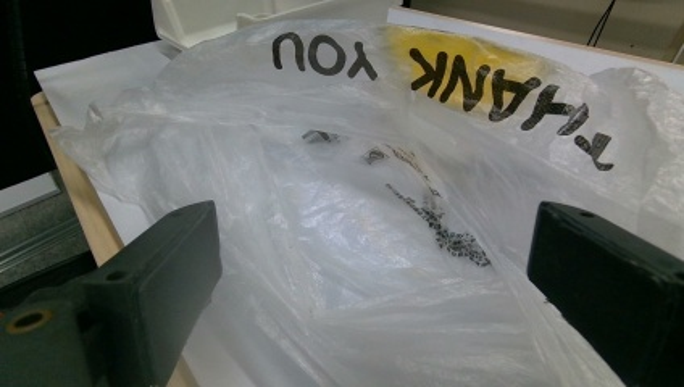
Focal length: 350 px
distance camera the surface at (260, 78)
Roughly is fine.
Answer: 25 cm.
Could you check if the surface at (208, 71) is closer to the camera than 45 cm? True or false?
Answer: True.
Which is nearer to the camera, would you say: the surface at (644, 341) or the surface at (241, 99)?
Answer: The surface at (644, 341).
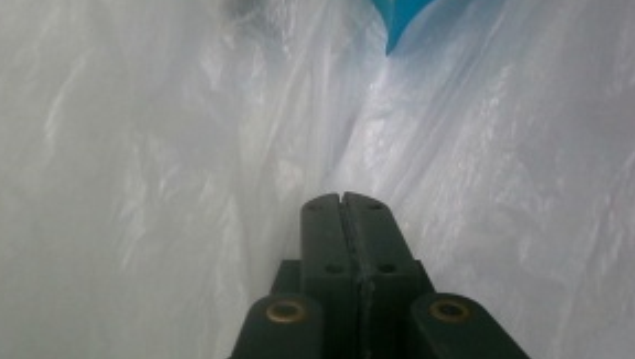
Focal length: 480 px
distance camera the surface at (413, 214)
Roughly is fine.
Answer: 13 cm.
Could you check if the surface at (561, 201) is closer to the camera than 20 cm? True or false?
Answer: True.
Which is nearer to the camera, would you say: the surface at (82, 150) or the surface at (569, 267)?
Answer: The surface at (569, 267).
